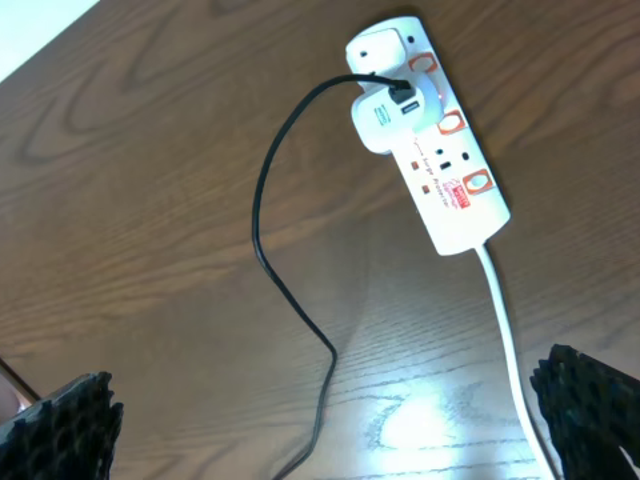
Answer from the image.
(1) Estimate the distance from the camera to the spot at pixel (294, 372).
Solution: 18 in
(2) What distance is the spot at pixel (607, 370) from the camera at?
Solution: 3 in
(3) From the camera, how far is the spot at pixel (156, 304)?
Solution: 20 in
